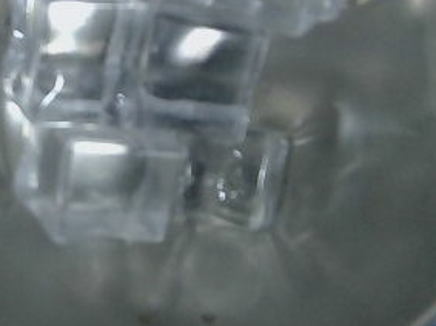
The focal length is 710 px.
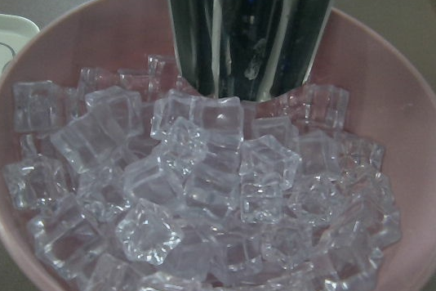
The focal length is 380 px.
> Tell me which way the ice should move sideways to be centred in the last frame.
right
